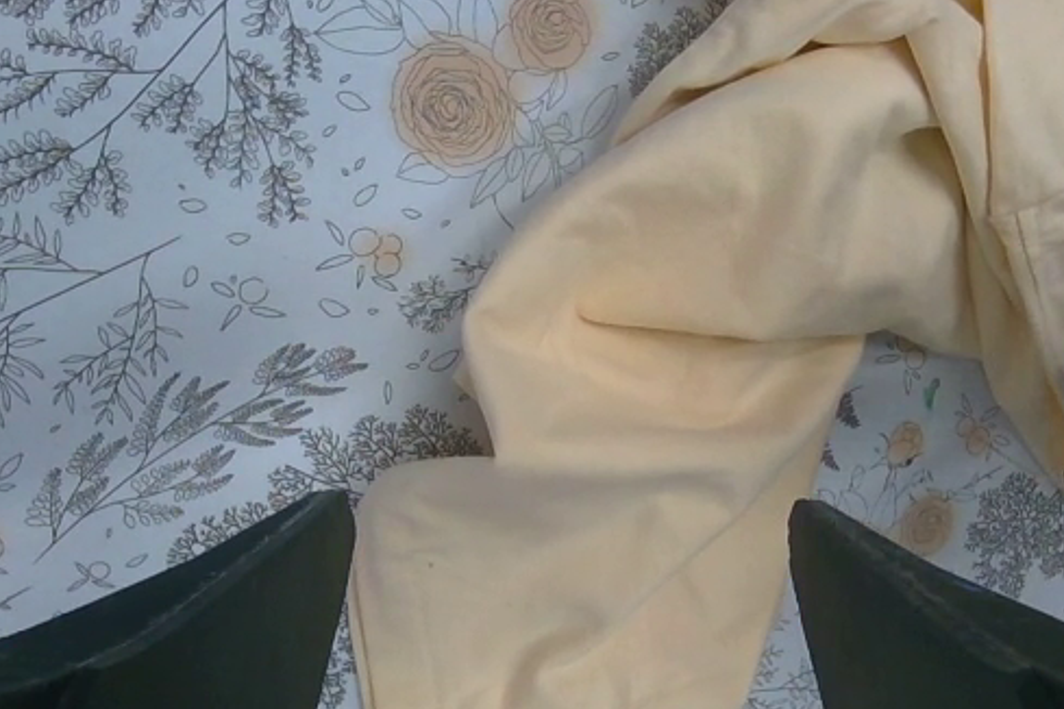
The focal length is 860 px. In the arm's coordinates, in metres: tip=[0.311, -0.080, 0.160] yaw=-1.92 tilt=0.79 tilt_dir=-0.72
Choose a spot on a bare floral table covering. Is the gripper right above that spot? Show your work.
Bare floral table covering: pixel (227, 144)
Spot straight below the gripper: (423, 405)
Gap right in the image ≈ -0.057 m
Gap up in the image ≈ 0.080 m
Image right, in the arm's axes = (cos(yaw), sin(yaw)) = (cos(-1.92), sin(-1.92)) = (-0.342, -0.940)
Image up, in the arm's axes = (-sin(yaw), cos(yaw)) = (0.940, -0.342)
Move = gap right × image right + gap up × image up = -0.057 × (-0.342, -0.940) + 0.080 × (0.940, -0.342) = (0.095, 0.026) m
Goal = tip + move = (0.311, -0.080) + (0.095, 0.026) = (0.406, -0.054) m
Length of the move = √(0.095² + 0.026²) = 0.098 m
Lined up (within 0.02 m)? 0.098 ≥ 0.02, so no
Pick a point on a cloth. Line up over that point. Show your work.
Cloth: pixel (962, 148)
Spot straight below the gripper: (423, 405)
Gap right in the image ≈ 0.166 m
Gap up in the image ≈ 0.085 m
Image right, in the arm's axes = (cos(yaw), sin(yaw)) = (cos(-1.92), sin(-1.92)) = (-0.342, -0.940)
Image up, in the arm's axes = (-sin(yaw), cos(yaw)) = (0.940, -0.342)
Move = gap right × image right + gap up × image up = 0.166 × (-0.342, -0.940) + 0.085 × (0.940, -0.342) = (0.023, -0.185) m
Goal = tip + move = (0.311, -0.080) + (0.023, -0.185) = (0.334, -0.265) m
Length of the move = √(0.023² + (-0.185)²) = 0.186 m
Lined up before the move (within 0.02 m)? 0.186 ≥ 0.02, so no
